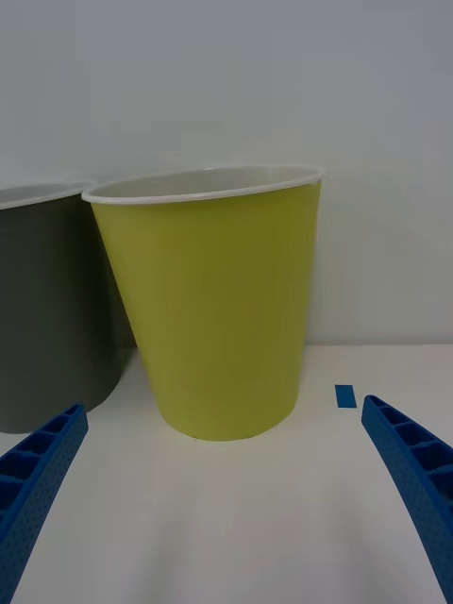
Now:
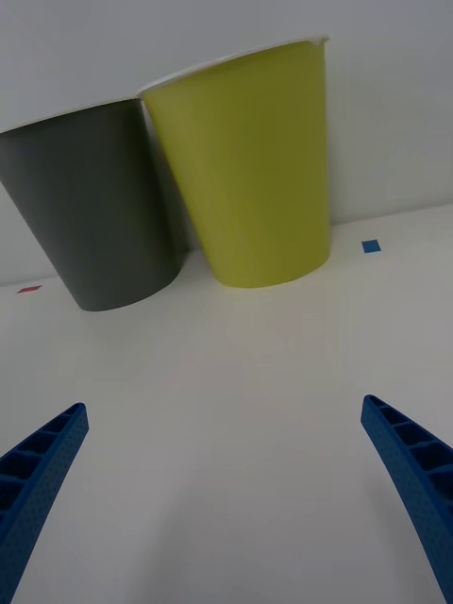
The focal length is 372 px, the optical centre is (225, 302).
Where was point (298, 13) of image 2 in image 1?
[294, 124]
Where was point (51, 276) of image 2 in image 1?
out of view
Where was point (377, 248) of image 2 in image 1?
[353, 403]
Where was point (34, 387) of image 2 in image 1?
out of view
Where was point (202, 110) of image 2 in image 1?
[161, 245]
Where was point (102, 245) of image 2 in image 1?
[17, 364]
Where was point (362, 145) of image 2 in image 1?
[348, 270]
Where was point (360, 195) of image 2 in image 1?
[338, 319]
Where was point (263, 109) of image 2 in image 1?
[240, 254]
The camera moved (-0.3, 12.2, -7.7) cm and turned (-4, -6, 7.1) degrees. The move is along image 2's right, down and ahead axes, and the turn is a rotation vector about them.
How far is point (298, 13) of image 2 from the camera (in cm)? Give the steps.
Same point in image 1: (294, 124)
Lens distortion: too large to triangulate
Depth ~ 42.6 cm
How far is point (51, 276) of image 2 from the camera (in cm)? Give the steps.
Same point in image 1: out of view, so can't triangulate
Depth ~ 68.5 cm
